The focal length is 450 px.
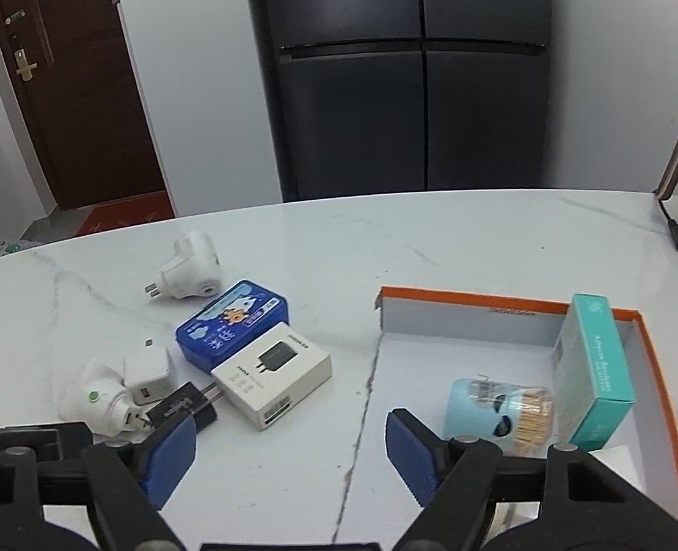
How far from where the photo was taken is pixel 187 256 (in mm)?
432

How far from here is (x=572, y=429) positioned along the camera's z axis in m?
0.269

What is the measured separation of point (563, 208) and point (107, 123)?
85.64 inches

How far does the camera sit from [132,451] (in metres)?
0.093

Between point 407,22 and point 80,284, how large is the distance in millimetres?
1076

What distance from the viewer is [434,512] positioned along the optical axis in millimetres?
66

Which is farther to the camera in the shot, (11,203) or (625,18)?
(11,203)

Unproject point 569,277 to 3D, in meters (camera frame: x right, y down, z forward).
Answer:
(0.248, -0.002, 0.447)

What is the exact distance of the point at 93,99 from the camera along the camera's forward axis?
1.938m

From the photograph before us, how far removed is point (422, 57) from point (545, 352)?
105.9 cm

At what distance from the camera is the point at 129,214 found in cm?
215.5

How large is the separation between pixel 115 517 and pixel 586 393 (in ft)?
0.927

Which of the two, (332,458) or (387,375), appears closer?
(332,458)

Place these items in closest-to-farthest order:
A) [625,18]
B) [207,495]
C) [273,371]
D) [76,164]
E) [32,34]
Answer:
[207,495]
[273,371]
[625,18]
[32,34]
[76,164]

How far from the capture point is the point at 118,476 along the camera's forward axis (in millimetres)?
71

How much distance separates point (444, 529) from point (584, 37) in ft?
4.594

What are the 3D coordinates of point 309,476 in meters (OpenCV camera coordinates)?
(-0.018, 0.137, 0.293)

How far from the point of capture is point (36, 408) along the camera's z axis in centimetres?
34.5

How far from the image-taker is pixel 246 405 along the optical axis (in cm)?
32.0

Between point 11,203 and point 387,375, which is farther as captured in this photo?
point 11,203

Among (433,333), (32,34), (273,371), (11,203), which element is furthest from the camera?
(11,203)

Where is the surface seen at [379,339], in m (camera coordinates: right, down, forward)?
(0.035, 0.055, 0.394)

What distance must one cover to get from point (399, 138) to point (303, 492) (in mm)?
1197
